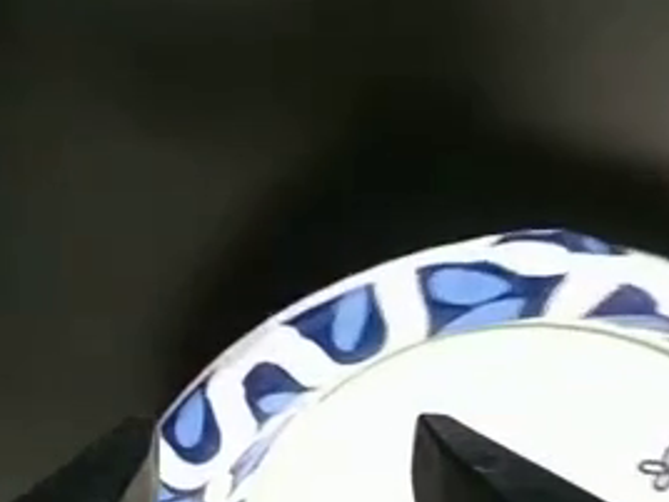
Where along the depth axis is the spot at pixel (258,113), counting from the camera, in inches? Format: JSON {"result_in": 6}
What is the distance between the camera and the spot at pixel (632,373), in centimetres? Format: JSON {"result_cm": 18}
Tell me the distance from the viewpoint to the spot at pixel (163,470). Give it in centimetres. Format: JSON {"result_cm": 14}
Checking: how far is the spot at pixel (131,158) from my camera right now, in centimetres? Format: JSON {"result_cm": 17}
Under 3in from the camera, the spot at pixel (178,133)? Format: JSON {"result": false}
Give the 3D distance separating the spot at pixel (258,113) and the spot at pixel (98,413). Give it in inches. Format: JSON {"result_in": 3}
